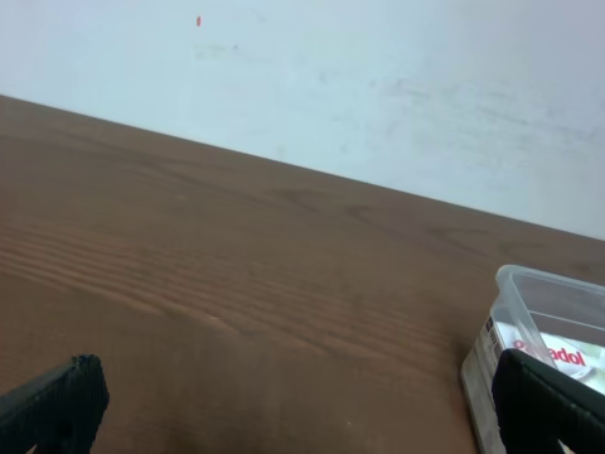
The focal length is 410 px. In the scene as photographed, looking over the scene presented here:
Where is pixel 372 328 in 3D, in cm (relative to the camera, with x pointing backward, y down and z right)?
(-35.4, 8.7, 6.0)

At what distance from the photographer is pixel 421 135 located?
0.563 m

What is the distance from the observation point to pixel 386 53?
0.514 metres

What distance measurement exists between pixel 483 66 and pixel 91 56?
0.516m

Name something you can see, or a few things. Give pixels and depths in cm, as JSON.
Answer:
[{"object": "white wall", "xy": [388, 76], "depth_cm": 52.7}]

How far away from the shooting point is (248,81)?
1.789 ft

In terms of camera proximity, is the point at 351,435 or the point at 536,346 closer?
the point at 536,346

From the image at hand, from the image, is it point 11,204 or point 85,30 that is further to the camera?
point 85,30

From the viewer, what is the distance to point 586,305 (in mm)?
298

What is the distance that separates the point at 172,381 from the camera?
0.881 feet

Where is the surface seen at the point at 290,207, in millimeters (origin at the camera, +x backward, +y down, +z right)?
(-501, -24, -15)

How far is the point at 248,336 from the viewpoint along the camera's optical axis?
12.44 inches

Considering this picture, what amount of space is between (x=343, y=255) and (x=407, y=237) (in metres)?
0.108

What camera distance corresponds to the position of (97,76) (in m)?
0.562

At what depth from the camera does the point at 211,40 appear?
1.720ft

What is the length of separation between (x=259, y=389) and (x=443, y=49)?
1.470ft

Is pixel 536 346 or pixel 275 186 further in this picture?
pixel 275 186
